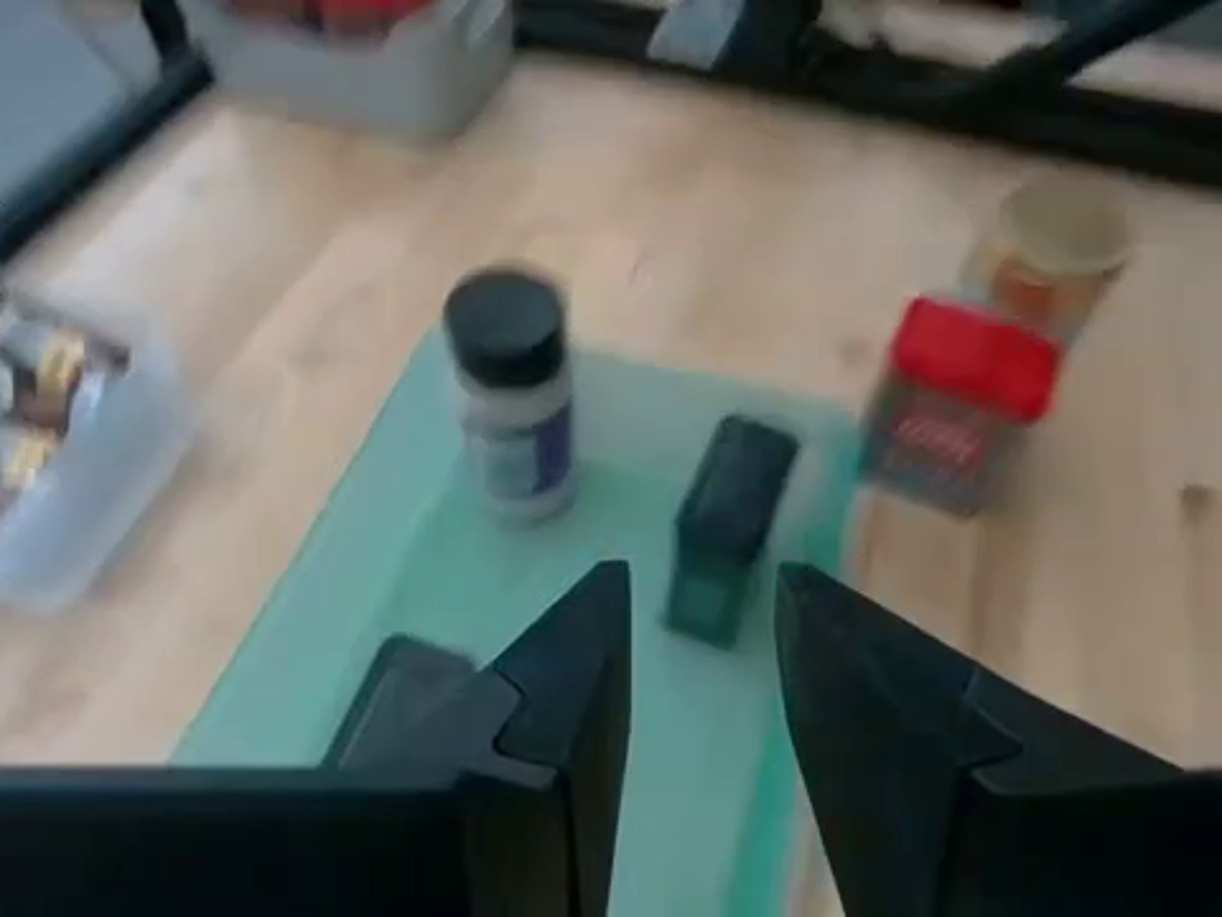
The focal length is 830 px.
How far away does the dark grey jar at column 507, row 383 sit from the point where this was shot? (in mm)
~296 millimeters.
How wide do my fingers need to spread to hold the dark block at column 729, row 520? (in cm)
~3.1 centimeters.
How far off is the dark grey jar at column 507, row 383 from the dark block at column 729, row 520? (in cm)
~9.2 centimeters.
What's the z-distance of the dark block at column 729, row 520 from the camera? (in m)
~0.282 meters.
